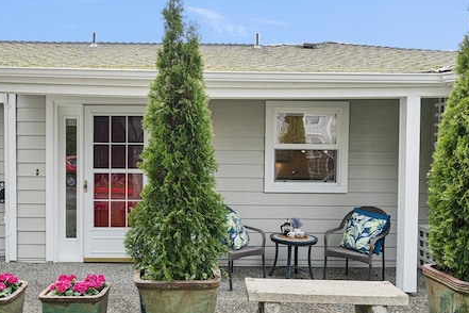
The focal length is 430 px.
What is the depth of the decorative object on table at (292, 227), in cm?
534.4
